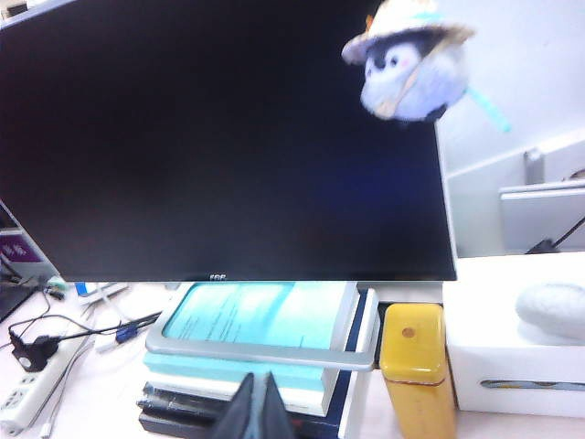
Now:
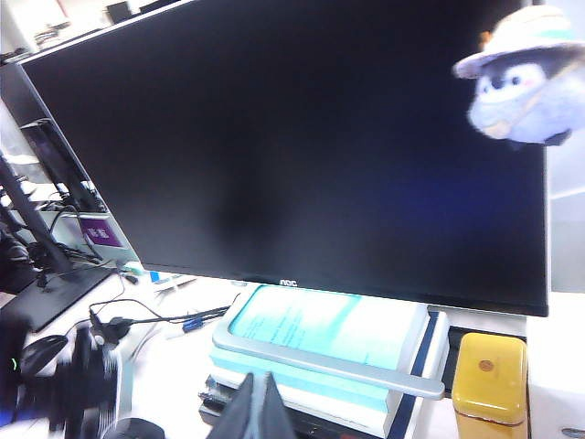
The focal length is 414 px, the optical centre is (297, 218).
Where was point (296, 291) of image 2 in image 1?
[231, 285]
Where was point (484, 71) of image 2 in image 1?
[368, 54]
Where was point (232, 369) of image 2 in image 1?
[168, 373]
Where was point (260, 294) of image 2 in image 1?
[193, 293]
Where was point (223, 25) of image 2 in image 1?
[115, 17]
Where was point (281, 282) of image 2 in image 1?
[211, 277]
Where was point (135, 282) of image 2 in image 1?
[61, 297]
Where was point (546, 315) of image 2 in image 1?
[455, 278]
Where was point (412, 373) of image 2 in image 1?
[347, 350]
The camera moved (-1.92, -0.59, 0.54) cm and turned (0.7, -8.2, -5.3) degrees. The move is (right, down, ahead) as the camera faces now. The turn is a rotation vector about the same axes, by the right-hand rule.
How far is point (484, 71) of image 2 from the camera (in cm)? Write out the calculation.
Same point in image 1: (368, 54)
Lens distortion: small
Corrected for the turn = (368, 54) rotated by (-0.7, 8.2, 5.3) degrees = (446, 64)
Parallax in x = 446 - 484 = -38 px
Pixels from centre = 446 - 297 = 149 px
Depth = (focal length * move right - pixels from centre * move ahead) / parallax = (414 * (-1.92) - 149 * 0.54) / (-38) = (-794.88 - 80.46) / (-38) = -875.34 / (-38) = 23.0 cm
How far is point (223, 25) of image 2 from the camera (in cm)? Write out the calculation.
Same point in image 1: (115, 17)
Lens distortion: small
Corrected for the turn = (115, 17) rotated by (-0.7, 8.2, 5.3) degrees = (200, 20)
Parallax in x = 200 - 223 = -23 px
Pixels from centre = 200 - 297 = -97 px
Depth = (focal length * move right - pixels from centre * move ahead) / parallax = (414 * (-1.92) - (-97) * 0.54) / (-23) = (-794.88 - (-52.38)) / (-23) = -742.5 / (-23) = 32.3 cm
